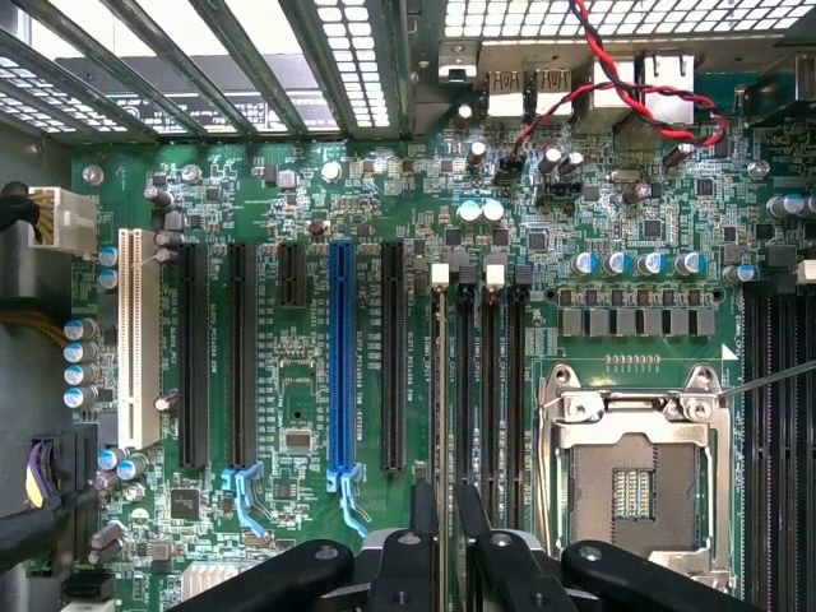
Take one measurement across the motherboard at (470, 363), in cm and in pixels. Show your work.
True span: about 27.2 cm
Edges: (67, 374), (745, 357)
Span in pixels = sqrt((745 - 67)^2 + (374 - 357)^2) = 678 px
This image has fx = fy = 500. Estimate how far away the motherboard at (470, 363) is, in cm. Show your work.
Depth = focal length * true span / span in pixels = 500 * 27.2 / 678 = 20.1 cm
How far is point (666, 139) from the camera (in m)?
0.194
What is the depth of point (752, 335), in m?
0.196
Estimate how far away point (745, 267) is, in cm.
19.3
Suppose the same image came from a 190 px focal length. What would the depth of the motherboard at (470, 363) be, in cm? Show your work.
Depth = focal length * true span / span in pixels = 190 * 27.2 / 678 = 7.6 cm
